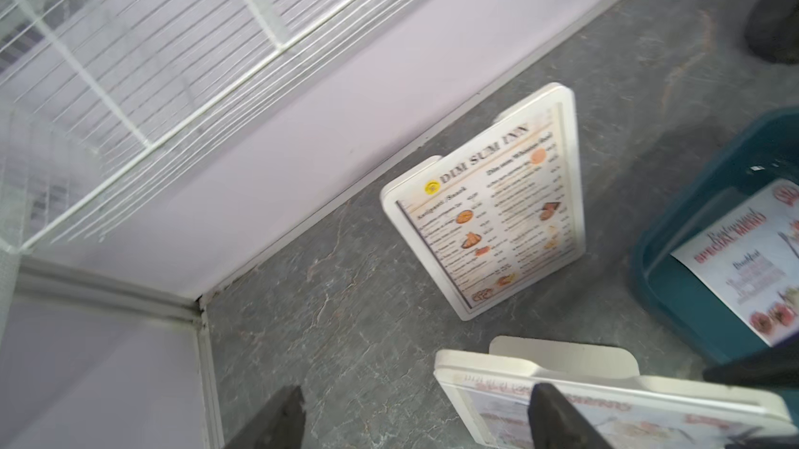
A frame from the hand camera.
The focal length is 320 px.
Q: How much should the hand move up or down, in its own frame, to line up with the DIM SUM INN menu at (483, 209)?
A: Down by 3.6 cm.
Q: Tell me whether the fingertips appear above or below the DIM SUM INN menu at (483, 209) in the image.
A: Below.
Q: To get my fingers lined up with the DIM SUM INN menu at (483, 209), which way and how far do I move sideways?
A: Right by 6.8 cm.
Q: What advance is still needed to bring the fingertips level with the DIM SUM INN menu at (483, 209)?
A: 20.7 cm.
